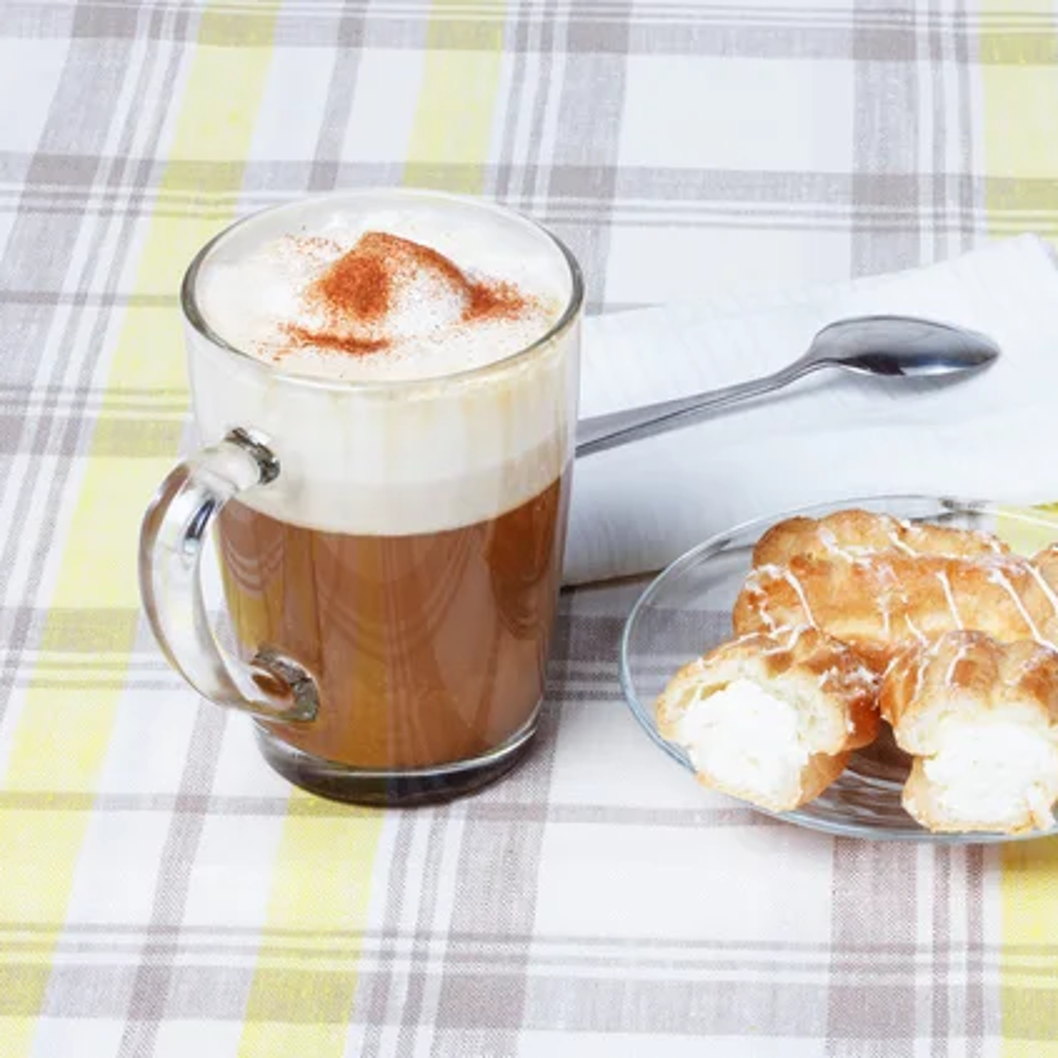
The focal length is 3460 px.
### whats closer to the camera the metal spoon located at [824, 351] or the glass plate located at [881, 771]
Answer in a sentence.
The glass plate is in front.

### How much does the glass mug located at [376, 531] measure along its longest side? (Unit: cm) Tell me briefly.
Estimated 12.5 cm.

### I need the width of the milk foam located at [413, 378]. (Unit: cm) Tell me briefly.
About 8.0 cm.

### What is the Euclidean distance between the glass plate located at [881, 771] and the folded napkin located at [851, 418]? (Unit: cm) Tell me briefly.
Estimated: 15.5 cm.

